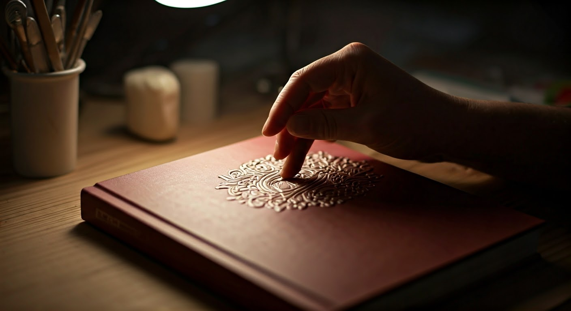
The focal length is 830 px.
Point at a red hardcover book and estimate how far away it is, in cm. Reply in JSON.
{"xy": [310, 242], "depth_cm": 52.5}
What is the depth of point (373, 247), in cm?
52.0
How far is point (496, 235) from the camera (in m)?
0.538
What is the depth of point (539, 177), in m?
0.647
